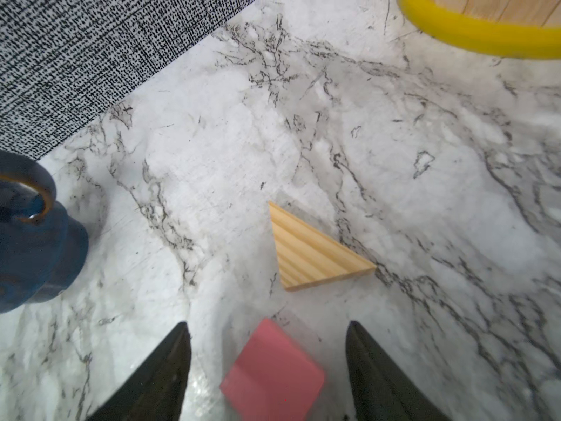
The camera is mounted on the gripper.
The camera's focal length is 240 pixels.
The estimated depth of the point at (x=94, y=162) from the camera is 180 millimetres.
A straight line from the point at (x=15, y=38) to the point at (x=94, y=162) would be 133 millimetres long.
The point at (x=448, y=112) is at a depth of 130 millimetres.
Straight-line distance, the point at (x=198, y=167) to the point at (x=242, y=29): 133 millimetres.
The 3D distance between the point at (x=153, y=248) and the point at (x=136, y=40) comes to 230 millimetres.
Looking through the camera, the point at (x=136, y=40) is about 239 millimetres away.
